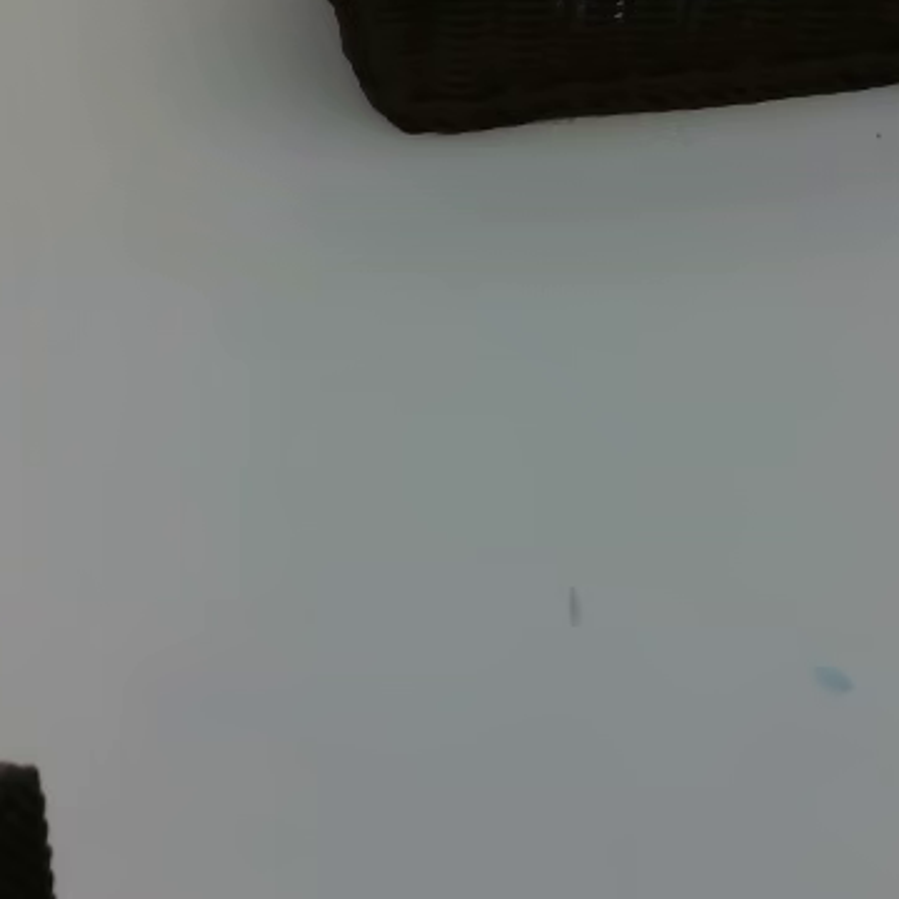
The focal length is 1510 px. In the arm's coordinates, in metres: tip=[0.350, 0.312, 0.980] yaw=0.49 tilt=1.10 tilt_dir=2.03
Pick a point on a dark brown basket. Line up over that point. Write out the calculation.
Dark brown basket: pixel (490, 13)
Where the gripper would land: below the picture
Offset right in the picture ≈ 0.008 m
Offset up in the picture ≈ 0.340 m
Picture right, in the arm's axes = (cos(yaw), sin(yaw)) = (cos(0.49), sin(0.49)) = (0.882, 0.471)
Picture up, in the arm's axes = (-sin(yaw), cos(yaw)) = (-0.471, 0.882)
Move = offset right × picture right + offset up × picture up = 0.008 × (0.882, 0.471) + 0.340 × (-0.471, 0.882) = (-0.153, 0.304) m
Target = tip + move = (0.350, 0.312) + (-0.153, 0.304) = (0.197, 0.616) m
Distance to move = √((-0.153)² + 0.304²) = 0.340 m
Lined up already (within 0.02 m)? 0.340 ≥ 0.02, so no
